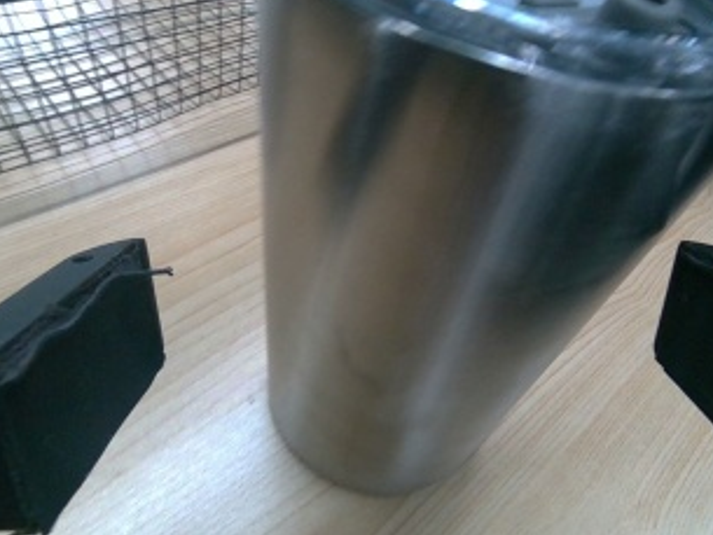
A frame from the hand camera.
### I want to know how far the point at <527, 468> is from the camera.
Roughly 206 millimeters from the viewpoint.

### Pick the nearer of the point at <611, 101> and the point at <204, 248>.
The point at <611, 101> is the nearer one.

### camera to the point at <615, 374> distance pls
It's roughly 237 millimeters from the lens.

